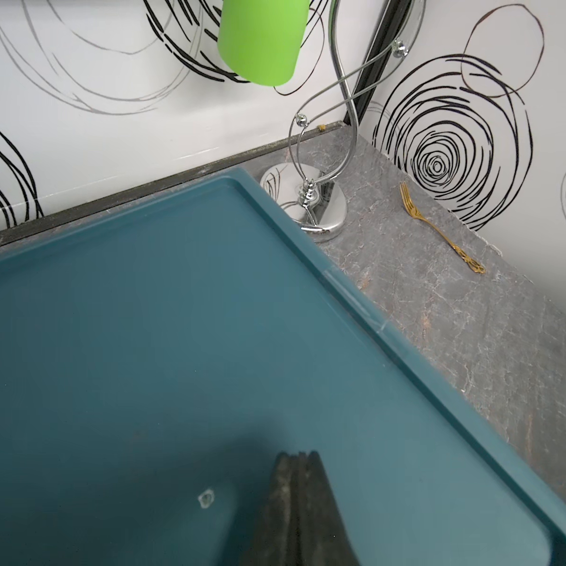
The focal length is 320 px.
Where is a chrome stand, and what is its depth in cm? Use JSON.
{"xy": [303, 189], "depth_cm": 48.1}
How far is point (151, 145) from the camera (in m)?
0.434
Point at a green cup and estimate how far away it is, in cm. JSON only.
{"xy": [262, 26], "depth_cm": 28.5}
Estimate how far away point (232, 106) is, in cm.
48.5
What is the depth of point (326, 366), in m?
0.121
